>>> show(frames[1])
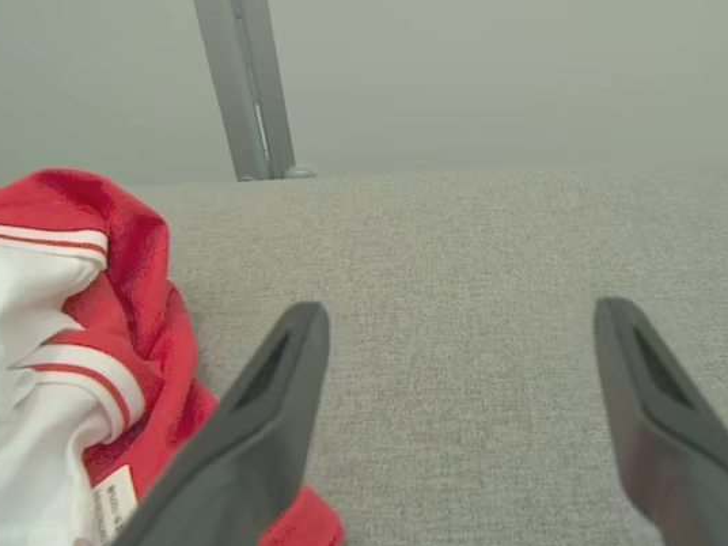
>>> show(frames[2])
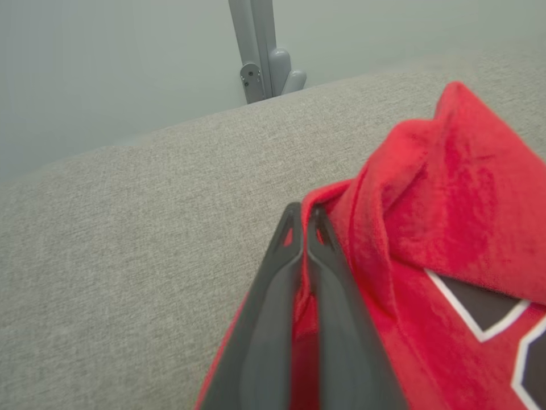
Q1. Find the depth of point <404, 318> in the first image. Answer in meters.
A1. About 0.313 metres.

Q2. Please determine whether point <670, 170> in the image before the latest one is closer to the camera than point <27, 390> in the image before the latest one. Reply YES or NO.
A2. NO.

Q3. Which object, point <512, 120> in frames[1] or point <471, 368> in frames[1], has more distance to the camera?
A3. Point <512, 120> in frames[1].

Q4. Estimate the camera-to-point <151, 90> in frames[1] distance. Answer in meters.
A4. About 0.766 metres.

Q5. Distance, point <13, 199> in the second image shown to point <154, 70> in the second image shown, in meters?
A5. About 0.319 metres.

